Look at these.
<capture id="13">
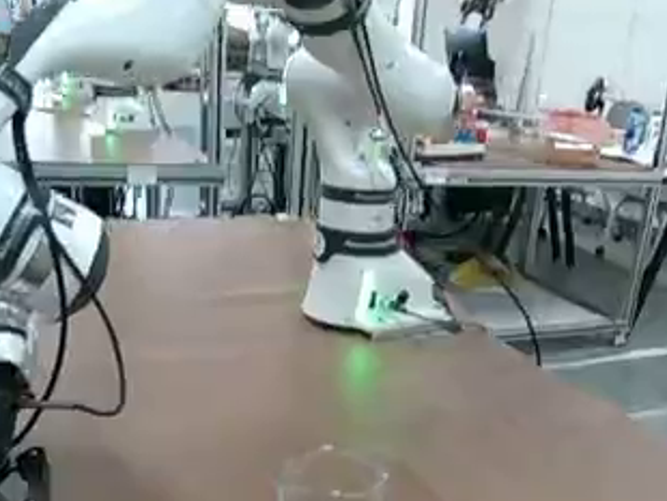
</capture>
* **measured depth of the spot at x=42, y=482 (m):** 0.670
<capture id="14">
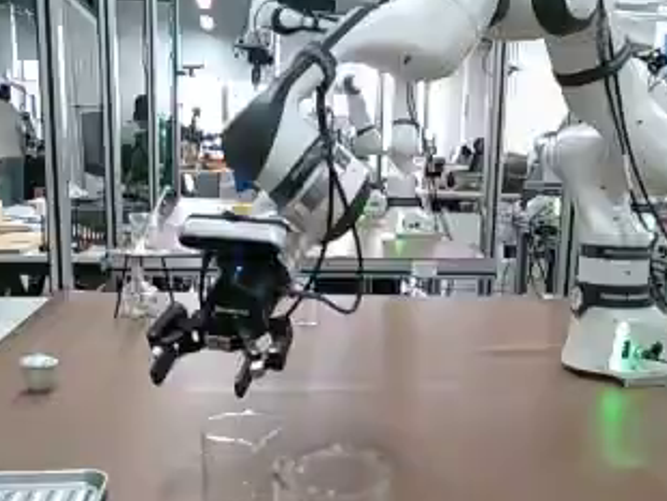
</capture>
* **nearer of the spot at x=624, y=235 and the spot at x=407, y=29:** spot at x=407, y=29
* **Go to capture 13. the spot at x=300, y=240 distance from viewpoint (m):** 1.727
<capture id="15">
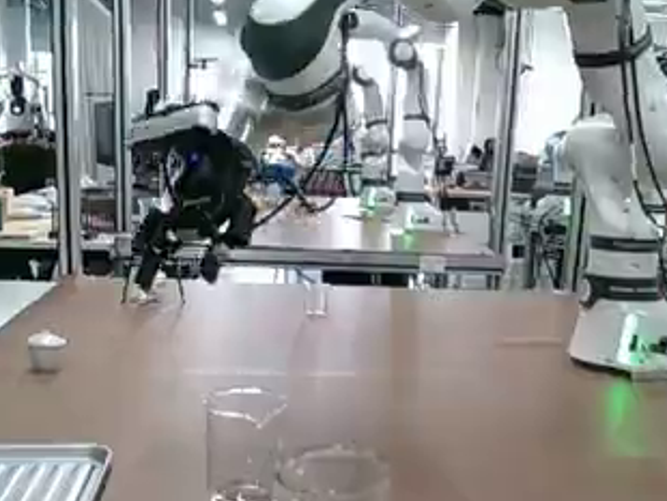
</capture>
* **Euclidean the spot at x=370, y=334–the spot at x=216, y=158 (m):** 0.637
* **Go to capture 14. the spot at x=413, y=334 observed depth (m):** 1.557
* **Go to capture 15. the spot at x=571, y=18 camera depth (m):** 1.062
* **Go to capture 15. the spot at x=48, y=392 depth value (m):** 1.066
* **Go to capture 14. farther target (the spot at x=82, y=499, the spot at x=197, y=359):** spot at x=197, y=359
